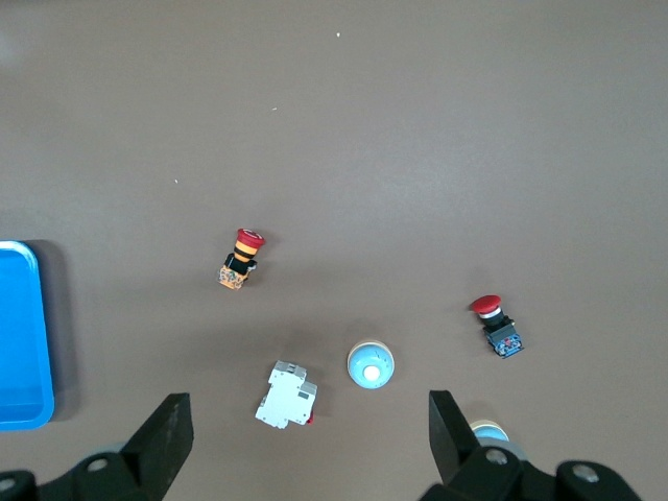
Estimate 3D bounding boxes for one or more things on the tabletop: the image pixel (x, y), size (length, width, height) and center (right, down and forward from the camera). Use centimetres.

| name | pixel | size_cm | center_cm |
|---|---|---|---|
| blue round toy | [371, 363] | [5.9, 5.5, 3.6] | [4.9, 15.2, 54.4] |

